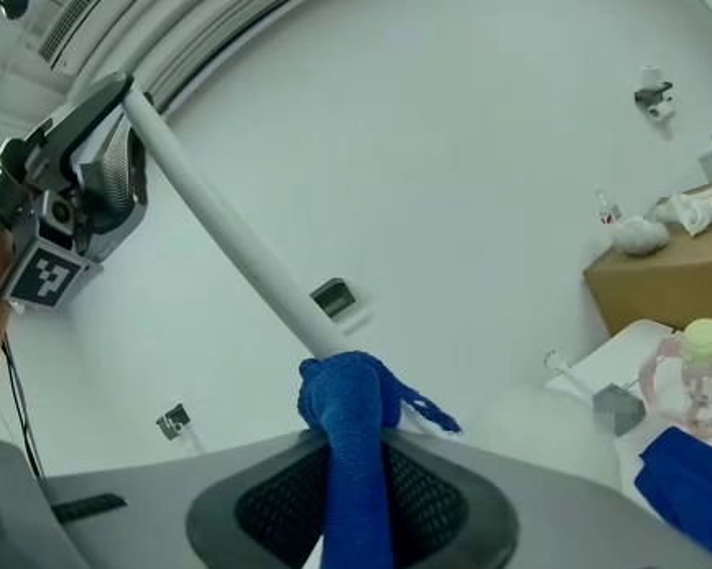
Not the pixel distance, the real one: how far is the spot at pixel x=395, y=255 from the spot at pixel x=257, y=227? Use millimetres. 597 mm
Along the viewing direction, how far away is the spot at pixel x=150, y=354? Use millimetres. 1202 mm
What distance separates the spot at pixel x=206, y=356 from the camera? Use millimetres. 1080 mm
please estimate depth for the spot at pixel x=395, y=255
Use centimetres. 87.8 cm
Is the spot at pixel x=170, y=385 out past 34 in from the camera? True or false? true
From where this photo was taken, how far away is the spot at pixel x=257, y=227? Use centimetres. 102.3 cm
